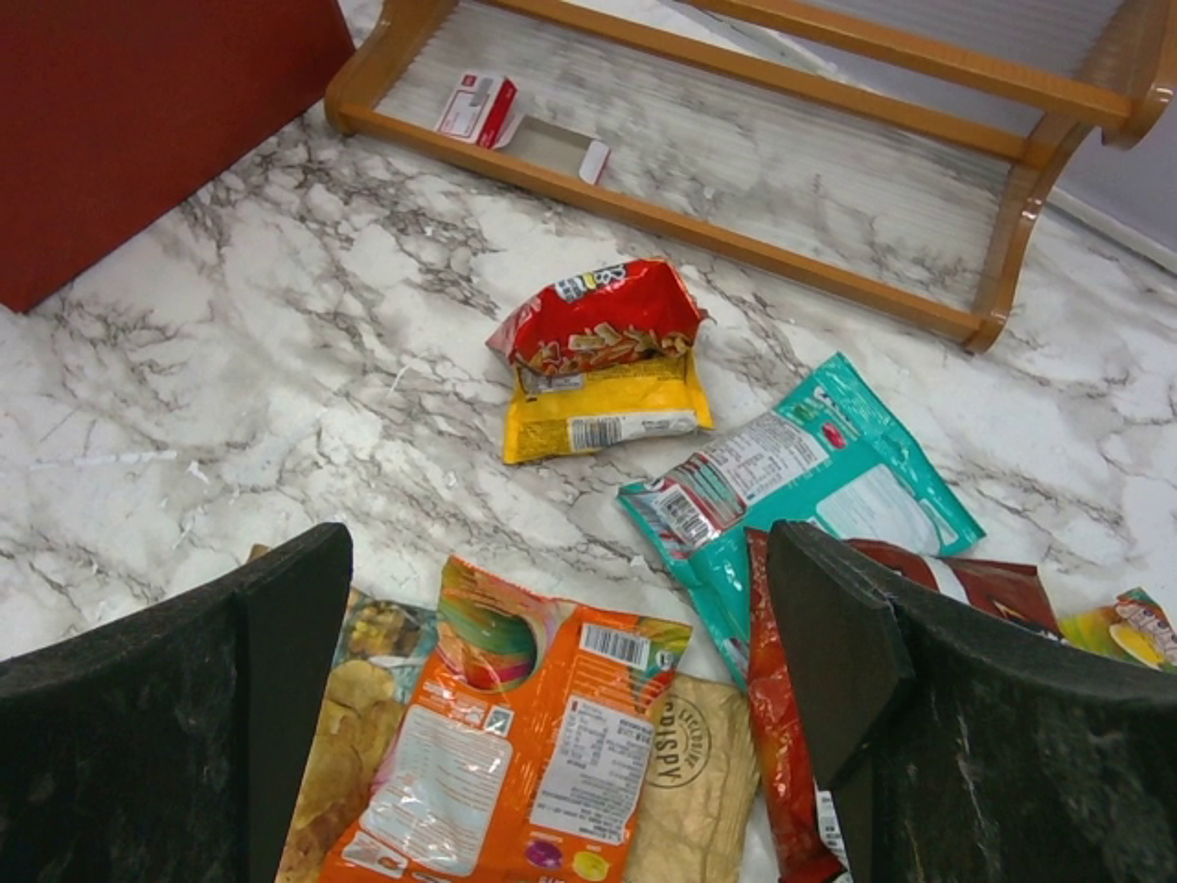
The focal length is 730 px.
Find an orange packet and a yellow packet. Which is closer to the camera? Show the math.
Orange packet: pixel (508, 780), depth ≈ 32.9 cm
Yellow packet: pixel (591, 412), depth ≈ 42.6 cm
Compare the depths: 32.9 < 42.6
Closer: orange packet
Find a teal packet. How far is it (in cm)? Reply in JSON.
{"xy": [832, 460], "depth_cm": 41.0}
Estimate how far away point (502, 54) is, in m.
0.590
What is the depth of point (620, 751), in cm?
34.8
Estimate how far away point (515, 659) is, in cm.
35.1
